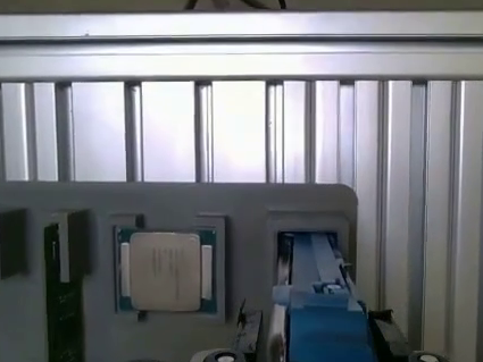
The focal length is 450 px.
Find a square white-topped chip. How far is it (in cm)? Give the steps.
Pixel: (165, 269)
Opposite edges: (165, 233), (165, 310)
Size in pixels = 310 - 233 = 77 px
True size ≈ 4.1 cm
Distance = focal length · true size / size in pixels = 450 · 4.1 / 77 = 24.0 cm
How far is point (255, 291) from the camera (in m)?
0.245
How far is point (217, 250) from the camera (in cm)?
23.6
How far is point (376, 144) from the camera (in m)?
0.249
